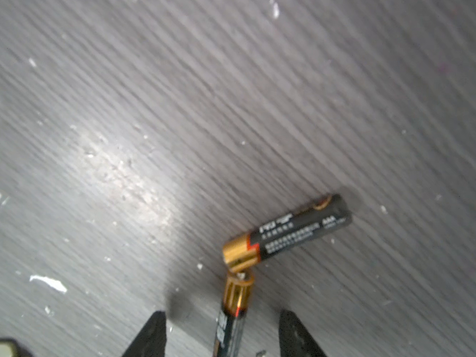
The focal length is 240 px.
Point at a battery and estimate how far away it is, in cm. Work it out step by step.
Pixel: (324, 215)
Endpoints: (225, 261), (346, 205)
Apparent span = √((346 - 225)² + (261 - 205)²) = 133 px
Actual span ≈ 4.3 cm
Distance = focal length × actual span / apparent span = 240 × 4.3 / 133 = 7.8 cm
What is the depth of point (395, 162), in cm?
7.8
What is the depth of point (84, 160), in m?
0.085
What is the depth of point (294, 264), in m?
0.091
